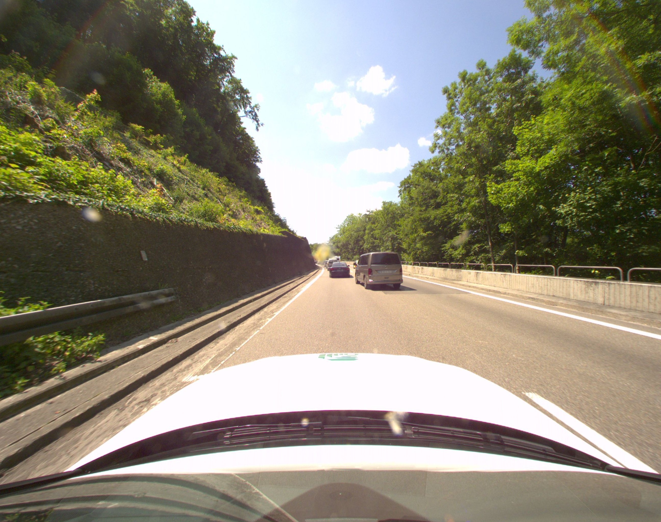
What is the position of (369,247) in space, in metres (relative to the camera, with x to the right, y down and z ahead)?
(9.99, -3.33, 72.25)

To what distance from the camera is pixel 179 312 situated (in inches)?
230

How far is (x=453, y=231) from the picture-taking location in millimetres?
32266

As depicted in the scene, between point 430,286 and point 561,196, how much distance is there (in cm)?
750

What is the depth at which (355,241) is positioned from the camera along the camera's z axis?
7777 centimetres

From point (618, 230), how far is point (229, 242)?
16.1 metres

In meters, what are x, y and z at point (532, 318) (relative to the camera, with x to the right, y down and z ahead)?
(4.98, 1.46, 6.26)

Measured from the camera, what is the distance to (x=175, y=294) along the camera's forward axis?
5.87 meters

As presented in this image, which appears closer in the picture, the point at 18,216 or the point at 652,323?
the point at 18,216

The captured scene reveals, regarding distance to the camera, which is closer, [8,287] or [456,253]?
[8,287]

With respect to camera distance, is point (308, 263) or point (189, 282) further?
point (308, 263)

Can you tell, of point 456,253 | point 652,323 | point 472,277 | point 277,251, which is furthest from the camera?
point 456,253

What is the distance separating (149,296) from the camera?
4.95m

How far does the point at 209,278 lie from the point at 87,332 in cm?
399

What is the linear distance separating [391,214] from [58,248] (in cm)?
4970

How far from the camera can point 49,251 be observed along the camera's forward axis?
3.87 metres

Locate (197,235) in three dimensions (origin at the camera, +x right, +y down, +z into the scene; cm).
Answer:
(-432, -76, 776)

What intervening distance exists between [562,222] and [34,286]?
17.2 meters

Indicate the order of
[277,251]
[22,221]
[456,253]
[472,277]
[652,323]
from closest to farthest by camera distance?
1. [22,221]
2. [652,323]
3. [472,277]
4. [277,251]
5. [456,253]

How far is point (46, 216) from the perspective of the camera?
158 inches

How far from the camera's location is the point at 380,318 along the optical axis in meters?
6.41

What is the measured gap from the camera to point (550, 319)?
614 cm

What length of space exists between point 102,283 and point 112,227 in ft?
3.87
